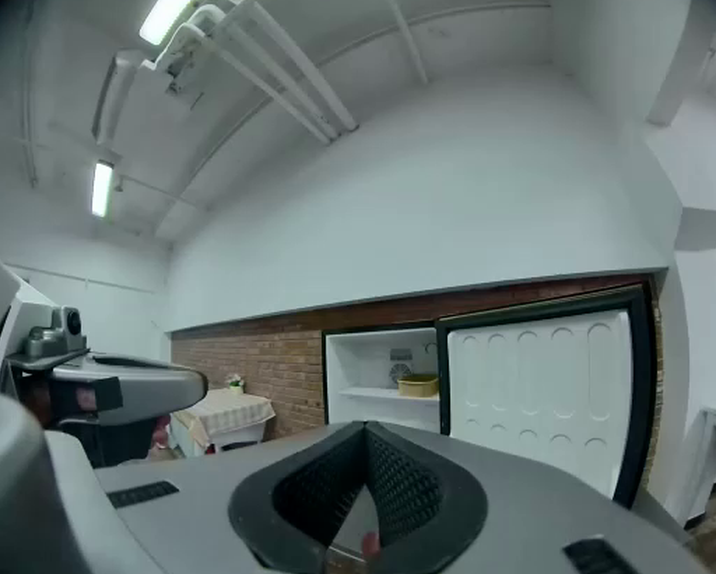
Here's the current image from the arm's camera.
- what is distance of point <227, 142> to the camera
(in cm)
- 191.5 centimeters
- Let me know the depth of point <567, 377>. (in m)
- 0.231 meters
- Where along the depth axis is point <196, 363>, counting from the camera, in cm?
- 240.2 centimeters
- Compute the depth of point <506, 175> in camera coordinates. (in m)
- 0.921 meters
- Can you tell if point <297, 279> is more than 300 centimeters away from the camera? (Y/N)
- N
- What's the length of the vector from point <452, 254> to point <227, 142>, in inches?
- 99.3 inches
